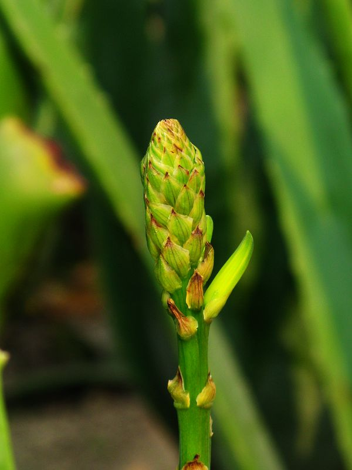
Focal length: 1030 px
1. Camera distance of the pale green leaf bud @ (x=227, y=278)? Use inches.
11.9 in
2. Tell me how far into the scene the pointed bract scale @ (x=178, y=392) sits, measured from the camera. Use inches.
11.9 in
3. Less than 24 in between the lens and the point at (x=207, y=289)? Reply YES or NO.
YES
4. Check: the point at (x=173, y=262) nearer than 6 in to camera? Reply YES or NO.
NO
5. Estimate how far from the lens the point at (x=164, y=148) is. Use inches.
11.4 in
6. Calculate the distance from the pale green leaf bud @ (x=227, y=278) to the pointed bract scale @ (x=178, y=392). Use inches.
1.4 in
